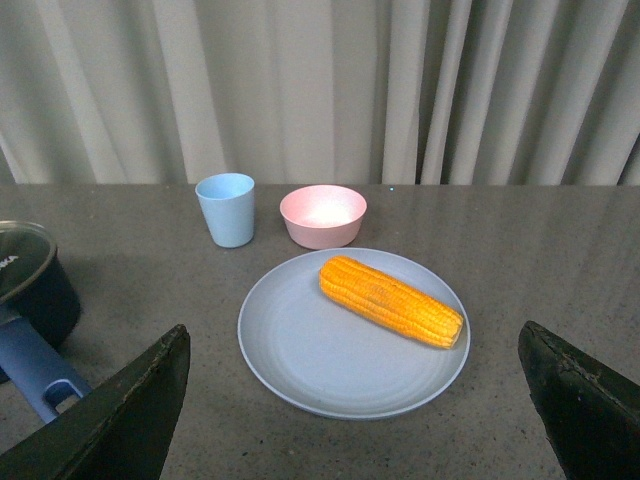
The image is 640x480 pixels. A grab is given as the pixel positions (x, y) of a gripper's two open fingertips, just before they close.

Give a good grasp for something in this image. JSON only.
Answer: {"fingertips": [[311, 440], [333, 390]]}

